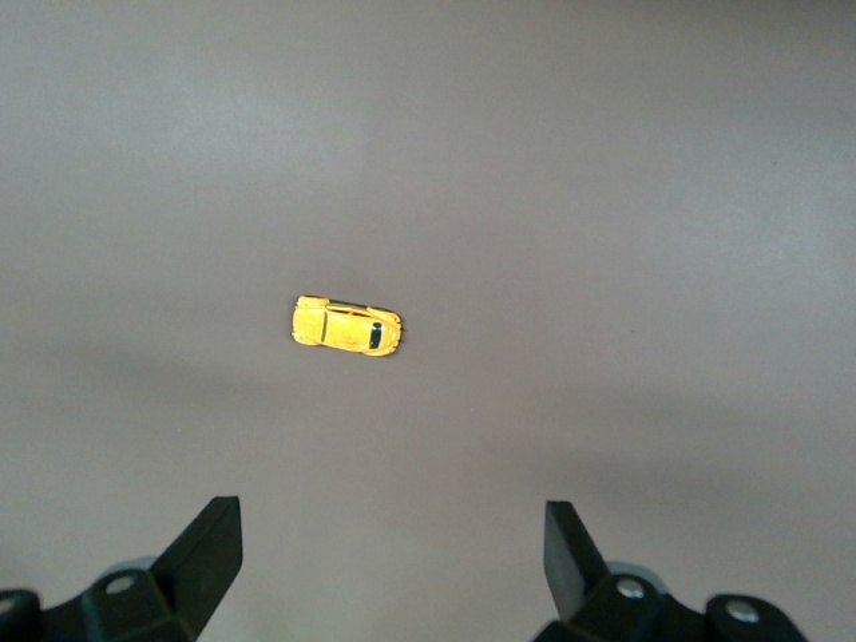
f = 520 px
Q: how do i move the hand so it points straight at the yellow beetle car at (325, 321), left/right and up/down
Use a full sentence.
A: You point straight at the yellow beetle car at (325, 321) after moving 0.086m to the left and 0.023m up.
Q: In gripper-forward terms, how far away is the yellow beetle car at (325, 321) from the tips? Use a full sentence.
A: To be level with the yellow beetle car at (325, 321), the gripper must still advance 0.333m.
